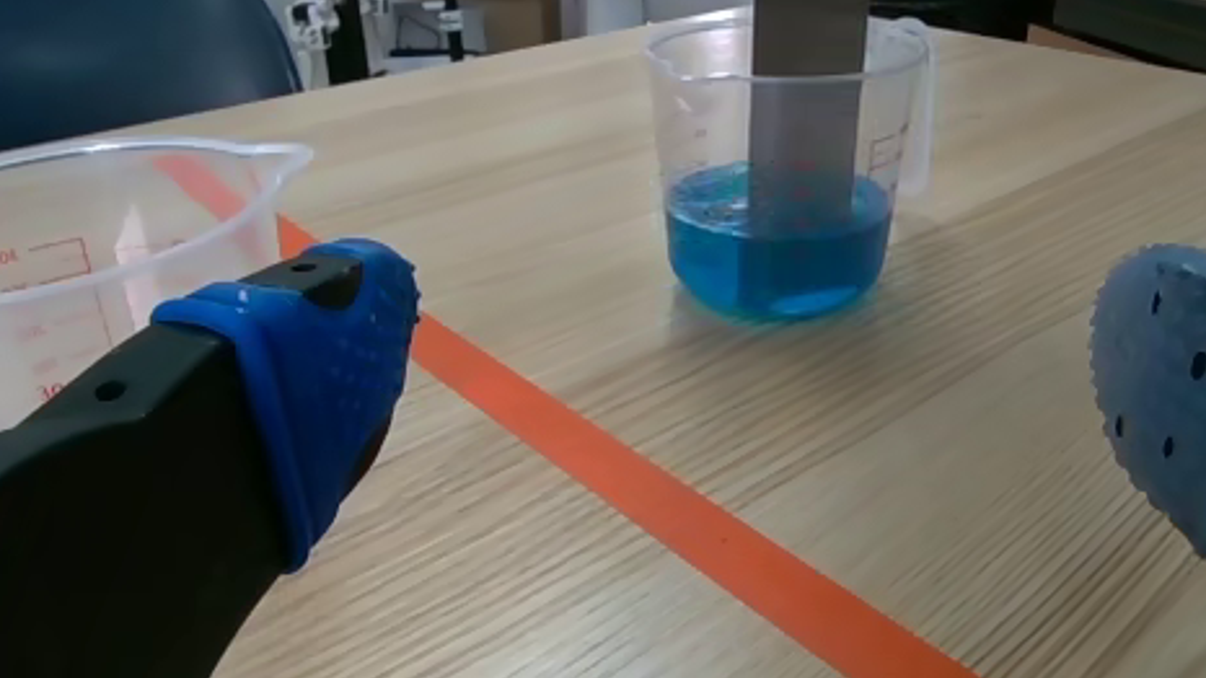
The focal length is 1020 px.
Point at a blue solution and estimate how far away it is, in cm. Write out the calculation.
Pixel: (808, 265)
Edges: (668, 232), (884, 255)
Size in the image = √((884 - 668)² + (255 - 232)²) = 217 px
Real size ≈ 7.4 cm
Distance from the camera = focal length × real size / size in the image = 1020 × 7.4 / 217 = 34.8 cm
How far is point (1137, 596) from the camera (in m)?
0.225
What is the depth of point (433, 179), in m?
0.481
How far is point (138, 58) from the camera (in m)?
0.664
